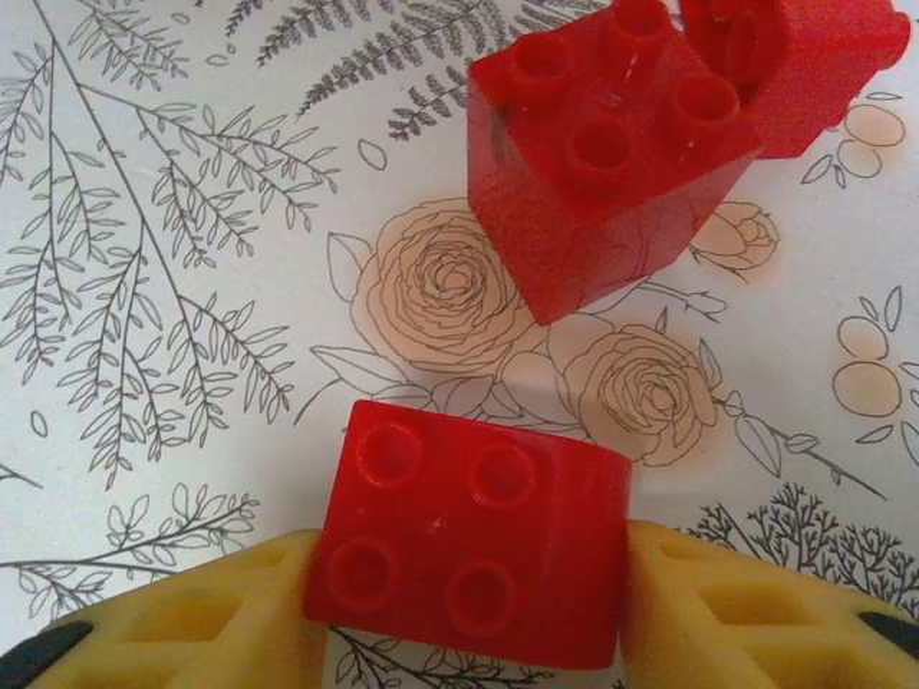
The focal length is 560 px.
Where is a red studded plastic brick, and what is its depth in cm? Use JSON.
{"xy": [467, 534], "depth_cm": 7.8}
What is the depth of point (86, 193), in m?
0.120
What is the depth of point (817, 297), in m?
0.111
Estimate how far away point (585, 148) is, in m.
0.076
